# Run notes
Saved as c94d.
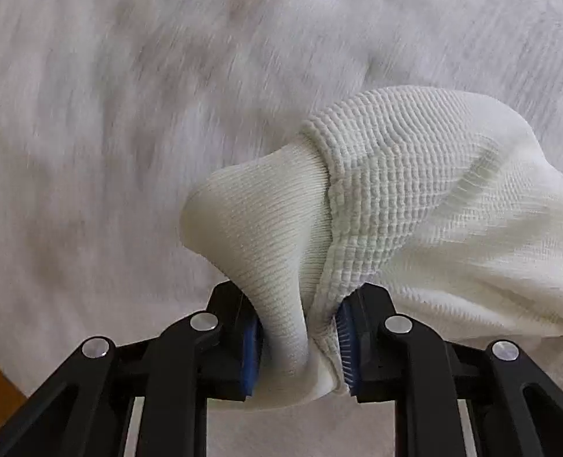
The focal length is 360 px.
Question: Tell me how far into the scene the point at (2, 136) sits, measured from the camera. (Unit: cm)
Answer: 21.9 cm

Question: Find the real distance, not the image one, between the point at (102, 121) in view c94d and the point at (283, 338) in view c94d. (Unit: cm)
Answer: 20.9 cm

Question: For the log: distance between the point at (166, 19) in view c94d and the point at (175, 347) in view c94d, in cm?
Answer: 23.5 cm

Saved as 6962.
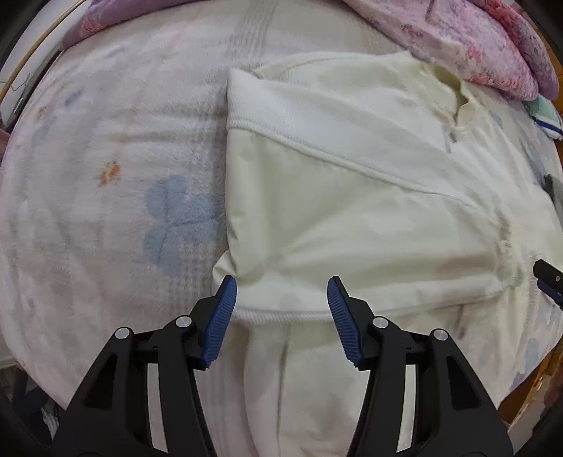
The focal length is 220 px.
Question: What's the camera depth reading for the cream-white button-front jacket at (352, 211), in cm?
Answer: 16.4 cm

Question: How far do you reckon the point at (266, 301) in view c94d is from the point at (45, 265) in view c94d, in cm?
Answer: 21.9 cm

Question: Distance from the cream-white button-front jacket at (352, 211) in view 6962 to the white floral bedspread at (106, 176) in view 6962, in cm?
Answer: 24.3 cm

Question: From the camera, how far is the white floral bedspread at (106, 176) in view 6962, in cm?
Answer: 16.4 cm

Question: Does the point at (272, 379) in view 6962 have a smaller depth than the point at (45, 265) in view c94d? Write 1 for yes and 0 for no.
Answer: 1

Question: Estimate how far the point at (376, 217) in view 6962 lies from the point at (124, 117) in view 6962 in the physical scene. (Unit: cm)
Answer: 28.7 cm

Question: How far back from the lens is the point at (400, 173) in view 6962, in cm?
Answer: 17.9 cm

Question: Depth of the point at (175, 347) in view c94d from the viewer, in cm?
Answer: 7.6 cm

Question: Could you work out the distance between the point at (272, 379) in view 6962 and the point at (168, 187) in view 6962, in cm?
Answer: 17.6 cm

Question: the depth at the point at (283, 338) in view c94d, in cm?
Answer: 9.6 cm

